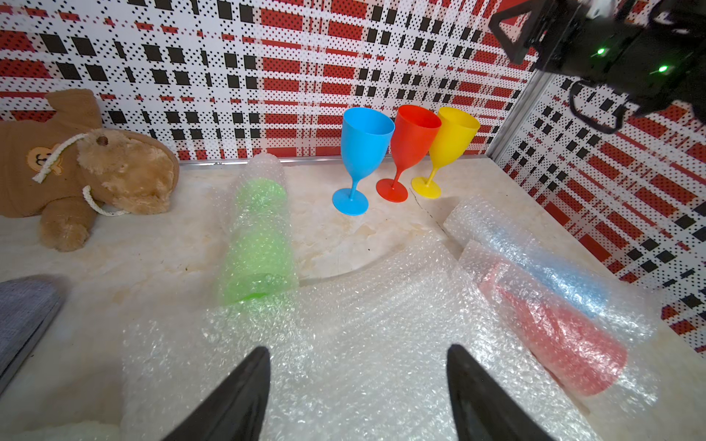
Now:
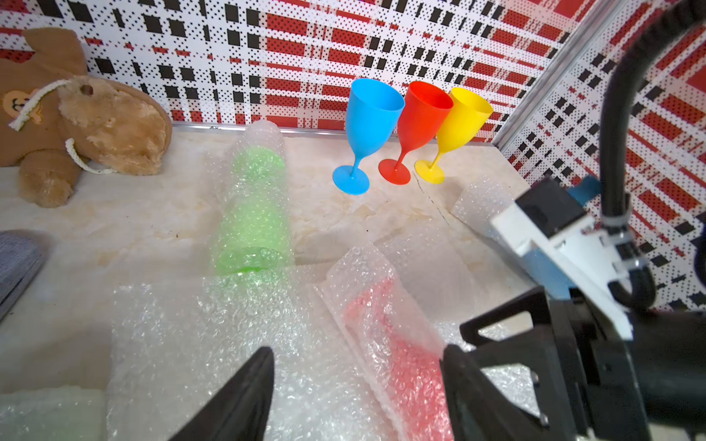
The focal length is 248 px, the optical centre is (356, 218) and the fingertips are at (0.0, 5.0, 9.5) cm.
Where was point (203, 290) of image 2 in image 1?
[208, 322]
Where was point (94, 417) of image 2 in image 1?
out of view
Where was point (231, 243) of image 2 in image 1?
[238, 272]
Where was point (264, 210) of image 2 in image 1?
[268, 238]
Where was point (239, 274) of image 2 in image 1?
[241, 302]
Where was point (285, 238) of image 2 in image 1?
[288, 263]
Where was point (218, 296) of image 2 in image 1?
[223, 325]
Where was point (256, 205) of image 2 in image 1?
[259, 234]
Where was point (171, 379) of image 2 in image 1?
[181, 411]
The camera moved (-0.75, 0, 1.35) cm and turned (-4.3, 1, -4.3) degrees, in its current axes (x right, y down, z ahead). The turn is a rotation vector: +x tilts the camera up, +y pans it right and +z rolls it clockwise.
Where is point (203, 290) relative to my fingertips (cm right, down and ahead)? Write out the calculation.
In image 1: (208, 322)
Lens distortion: small
Corrected for the turn = (208, 322) rotated by (4.3, -1, 4.3) degrees = (199, 291)
Shift in x = 199 - 203 = -4 px, too small to triangulate
Depth: about 21.3 cm
Right of the camera: about -13.2 cm
Down from the camera: about 5.9 cm
From the fingertips = (right, down, depth) - fingertips = (-13.2, 5.9, 21.3) - (0.0, 5.0, 9.5) = (-13.2, 0.9, 11.8) cm
Would the fingertips close on that exact spot? no
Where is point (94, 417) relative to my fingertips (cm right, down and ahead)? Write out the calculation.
In image 1: out of view, so can't triangulate
Depth: about 18.8 cm
Right of the camera: about -20.0 cm
Down from the camera: about 14.2 cm
From the fingertips = (right, down, depth) - fingertips = (-20.0, 14.2, 18.8) - (0.0, 5.0, 9.5) = (-20.0, 9.2, 9.3) cm
Would the fingertips close on that exact spot? no
